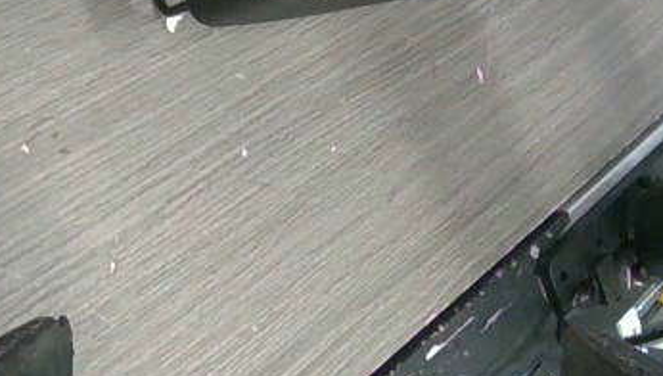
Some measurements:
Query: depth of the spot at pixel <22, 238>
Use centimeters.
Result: 30.5 cm
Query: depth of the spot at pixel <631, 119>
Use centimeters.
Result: 54.8 cm
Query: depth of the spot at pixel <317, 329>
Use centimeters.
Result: 38.7 cm
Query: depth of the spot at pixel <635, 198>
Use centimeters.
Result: 52.2 cm
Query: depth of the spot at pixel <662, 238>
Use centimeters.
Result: 50.2 cm
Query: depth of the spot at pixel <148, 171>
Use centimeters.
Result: 33.8 cm
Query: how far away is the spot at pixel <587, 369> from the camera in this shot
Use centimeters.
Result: 13.3 cm
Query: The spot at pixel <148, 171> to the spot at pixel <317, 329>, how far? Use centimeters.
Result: 11.1 cm
